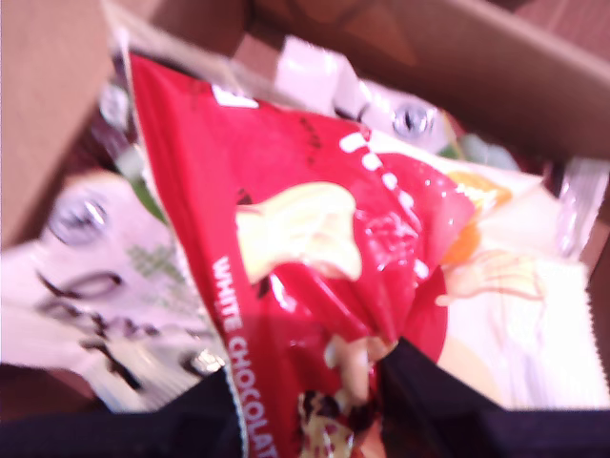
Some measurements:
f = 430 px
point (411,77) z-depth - 19.3 cm
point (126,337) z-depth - 14.6 cm
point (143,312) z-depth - 14.7 cm
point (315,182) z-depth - 9.5 cm
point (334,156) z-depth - 10.1 cm
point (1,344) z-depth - 13.7 cm
